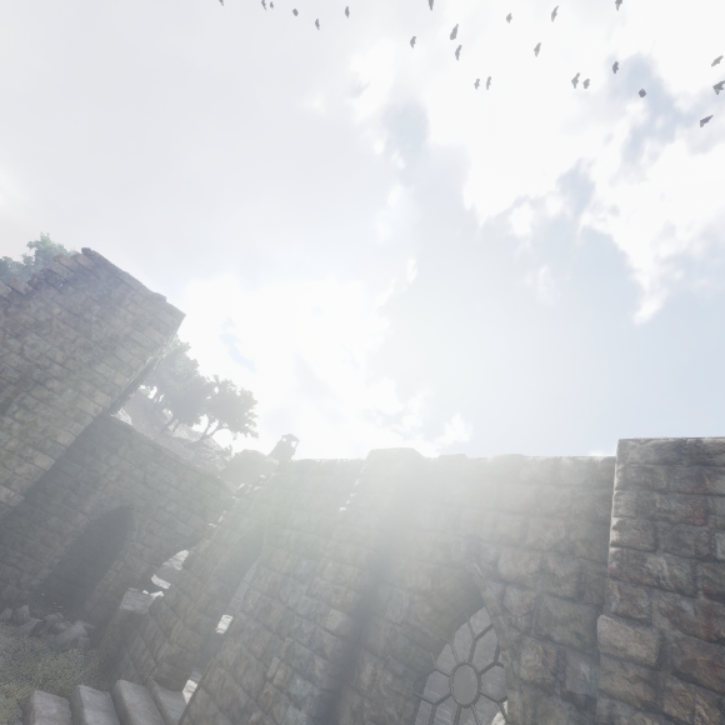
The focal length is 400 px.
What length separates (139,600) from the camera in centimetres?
1277

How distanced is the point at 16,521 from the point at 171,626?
6.83 meters

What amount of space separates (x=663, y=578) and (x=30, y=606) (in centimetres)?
1836

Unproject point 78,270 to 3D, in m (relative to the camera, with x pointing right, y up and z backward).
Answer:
(-10.52, 3.38, -14.79)

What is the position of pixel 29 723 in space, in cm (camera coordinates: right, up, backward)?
(-611, -662, -745)

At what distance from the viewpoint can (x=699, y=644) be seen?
343 centimetres

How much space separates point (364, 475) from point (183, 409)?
64.3 m

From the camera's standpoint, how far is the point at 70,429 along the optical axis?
13.4 m

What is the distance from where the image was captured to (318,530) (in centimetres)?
889

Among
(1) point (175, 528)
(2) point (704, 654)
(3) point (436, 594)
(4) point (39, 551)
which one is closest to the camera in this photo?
(2) point (704, 654)

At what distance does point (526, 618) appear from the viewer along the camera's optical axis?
483cm

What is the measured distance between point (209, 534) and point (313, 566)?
5.91 metres

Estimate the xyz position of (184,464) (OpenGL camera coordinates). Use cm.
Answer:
(-705, -406, -1593)

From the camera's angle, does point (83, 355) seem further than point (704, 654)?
Yes

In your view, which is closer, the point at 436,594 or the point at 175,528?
the point at 436,594

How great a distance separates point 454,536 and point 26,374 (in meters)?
14.5

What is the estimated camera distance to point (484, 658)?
23852mm

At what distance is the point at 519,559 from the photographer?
5336mm

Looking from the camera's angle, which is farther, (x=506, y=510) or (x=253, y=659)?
(x=253, y=659)

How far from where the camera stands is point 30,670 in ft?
32.1

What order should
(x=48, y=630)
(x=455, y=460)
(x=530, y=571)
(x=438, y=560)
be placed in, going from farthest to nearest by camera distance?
(x=48, y=630) > (x=455, y=460) > (x=438, y=560) > (x=530, y=571)

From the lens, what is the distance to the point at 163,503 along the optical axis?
15243 mm

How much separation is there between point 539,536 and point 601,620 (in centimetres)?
138
